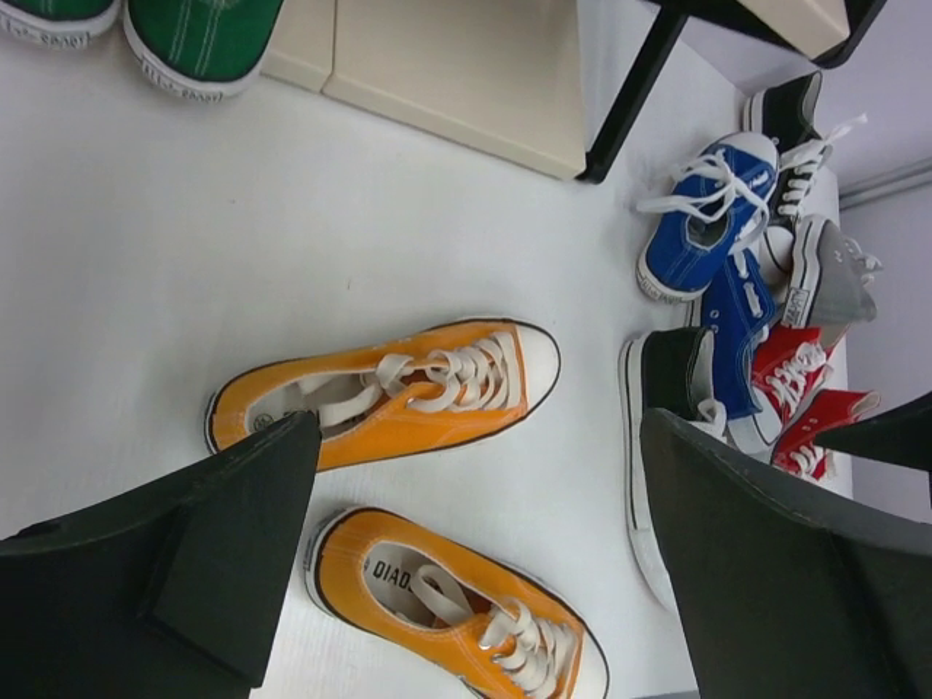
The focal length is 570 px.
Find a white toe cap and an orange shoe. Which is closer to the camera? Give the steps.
White toe cap: at (539, 348), depth ≈ 40.8 cm
Orange shoe: at (386, 575), depth ≈ 33.9 cm
Comparison: 33.9 < 40.8
Answer: orange shoe
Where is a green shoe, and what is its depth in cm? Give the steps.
Pixel: (198, 50)
Edge pixels: (133, 50), (265, 50)
Span in pixels = 265 - 133 = 132 px
Actual span ≈ 6.3 cm
Distance from the camera = focal length · actual span / span in pixels = 570 · 6.3 / 132 = 27.2 cm
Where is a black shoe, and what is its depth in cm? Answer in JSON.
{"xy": [664, 367], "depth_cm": 49.3}
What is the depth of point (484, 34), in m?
0.445
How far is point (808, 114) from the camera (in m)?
0.667
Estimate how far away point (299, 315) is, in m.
0.356
